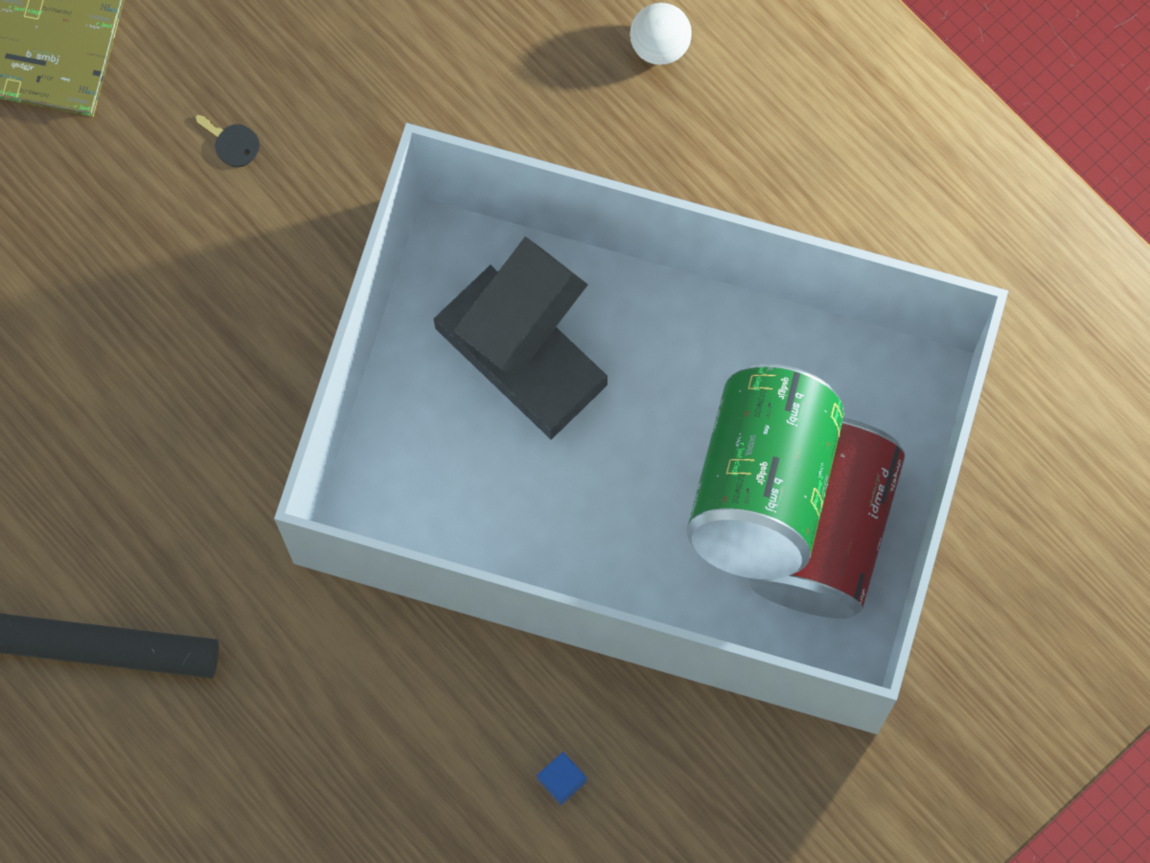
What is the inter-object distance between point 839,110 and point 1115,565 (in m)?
0.347

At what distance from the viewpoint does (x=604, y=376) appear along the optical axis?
186.5 centimetres

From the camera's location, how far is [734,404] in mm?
1753

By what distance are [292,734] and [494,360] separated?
0.863ft

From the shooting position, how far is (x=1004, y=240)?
1916mm

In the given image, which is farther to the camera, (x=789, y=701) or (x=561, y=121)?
(x=561, y=121)

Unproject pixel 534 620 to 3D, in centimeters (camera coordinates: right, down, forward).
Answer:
(-2.5, 11.6, 180.8)

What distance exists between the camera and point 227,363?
1.896 m

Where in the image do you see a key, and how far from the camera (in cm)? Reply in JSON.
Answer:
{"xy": [233, 143], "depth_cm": 193.3}

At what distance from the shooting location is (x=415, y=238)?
1915 mm

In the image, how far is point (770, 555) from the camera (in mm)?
1731

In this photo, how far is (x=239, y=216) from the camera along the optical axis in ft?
6.308

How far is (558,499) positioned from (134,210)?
1.108 ft

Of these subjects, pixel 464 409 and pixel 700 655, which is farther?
pixel 464 409

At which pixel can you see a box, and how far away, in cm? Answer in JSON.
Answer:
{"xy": [520, 307], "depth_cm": 183.2}

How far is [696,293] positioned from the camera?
190.4cm

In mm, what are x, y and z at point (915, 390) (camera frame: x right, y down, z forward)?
(217, -26, 1886)

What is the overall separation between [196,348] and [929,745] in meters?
0.529
